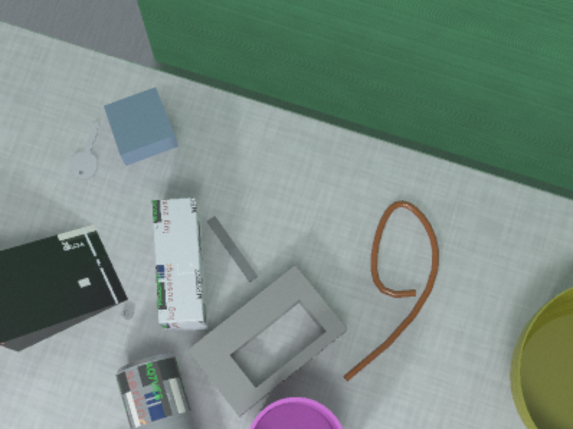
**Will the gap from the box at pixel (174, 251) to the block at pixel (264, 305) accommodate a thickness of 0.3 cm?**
yes

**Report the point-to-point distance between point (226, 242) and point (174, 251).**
8.0 cm

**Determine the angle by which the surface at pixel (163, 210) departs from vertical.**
90°

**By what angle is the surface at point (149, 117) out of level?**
29°

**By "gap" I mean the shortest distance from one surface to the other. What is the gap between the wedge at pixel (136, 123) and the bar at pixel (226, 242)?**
7.4 cm

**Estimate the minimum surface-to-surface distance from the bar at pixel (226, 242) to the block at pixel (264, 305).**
1.5 cm

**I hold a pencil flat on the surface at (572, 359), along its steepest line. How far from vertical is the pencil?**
90°

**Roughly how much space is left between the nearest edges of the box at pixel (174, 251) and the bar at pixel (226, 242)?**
0.5 cm

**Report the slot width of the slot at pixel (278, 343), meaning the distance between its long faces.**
3.6 cm

